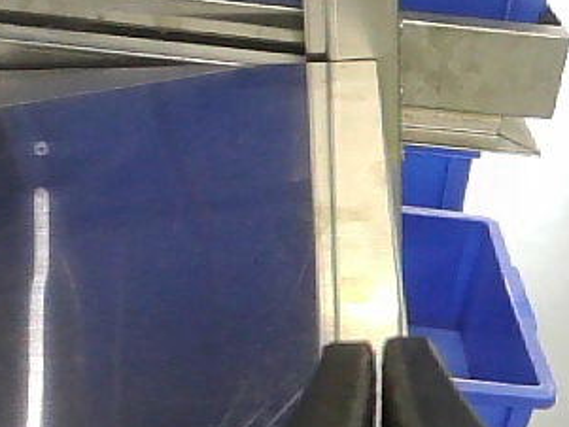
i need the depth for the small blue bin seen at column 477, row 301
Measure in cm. 121.8 cm.
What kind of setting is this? It looks like an industrial or storage area with metal framing and plastic bins.
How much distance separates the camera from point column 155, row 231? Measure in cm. 45.8 cm.
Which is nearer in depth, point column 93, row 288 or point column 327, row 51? Point column 93, row 288.
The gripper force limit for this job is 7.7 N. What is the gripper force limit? 7.7 N
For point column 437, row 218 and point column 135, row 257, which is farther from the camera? Point column 437, row 218.
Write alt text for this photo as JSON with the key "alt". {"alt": "Dark gripper tips in front of a metal frame, with a dark blue panel on the left and blue plastic bins on the right."}
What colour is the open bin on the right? The open bin on the right is blue.
